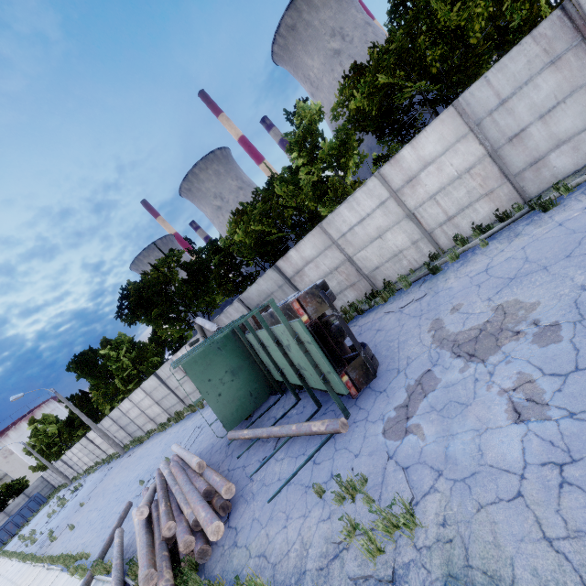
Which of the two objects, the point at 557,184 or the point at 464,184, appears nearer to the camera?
the point at 557,184

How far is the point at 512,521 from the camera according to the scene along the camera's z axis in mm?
3295

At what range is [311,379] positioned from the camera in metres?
7.78

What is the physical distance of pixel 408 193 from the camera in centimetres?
993

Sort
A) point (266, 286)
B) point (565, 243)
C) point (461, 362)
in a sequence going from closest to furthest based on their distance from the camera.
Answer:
1. point (461, 362)
2. point (565, 243)
3. point (266, 286)

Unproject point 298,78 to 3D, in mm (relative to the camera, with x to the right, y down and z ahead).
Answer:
(1603, -57846, 78938)

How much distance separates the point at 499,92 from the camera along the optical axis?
8133 millimetres

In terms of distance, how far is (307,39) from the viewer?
230 ft

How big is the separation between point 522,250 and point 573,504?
591cm

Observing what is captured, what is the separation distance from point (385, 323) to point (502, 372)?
458 centimetres

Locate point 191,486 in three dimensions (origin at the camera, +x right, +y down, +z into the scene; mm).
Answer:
(-2835, 5427, 8211)

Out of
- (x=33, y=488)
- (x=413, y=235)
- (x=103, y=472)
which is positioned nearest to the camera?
(x=413, y=235)

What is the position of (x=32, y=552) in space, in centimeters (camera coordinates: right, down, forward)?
(-2000, 1993, 2250)

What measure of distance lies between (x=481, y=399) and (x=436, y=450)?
110 cm

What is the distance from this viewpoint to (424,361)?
6586 millimetres

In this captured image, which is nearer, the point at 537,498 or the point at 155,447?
the point at 537,498

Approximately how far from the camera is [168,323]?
66.4 ft

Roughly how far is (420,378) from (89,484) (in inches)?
1423

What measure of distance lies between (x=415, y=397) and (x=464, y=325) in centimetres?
205

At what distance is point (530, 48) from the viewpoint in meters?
7.56

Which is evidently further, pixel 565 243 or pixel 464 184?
pixel 464 184

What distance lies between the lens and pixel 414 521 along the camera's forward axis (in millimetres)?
3898

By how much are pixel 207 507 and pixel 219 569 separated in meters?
1.15
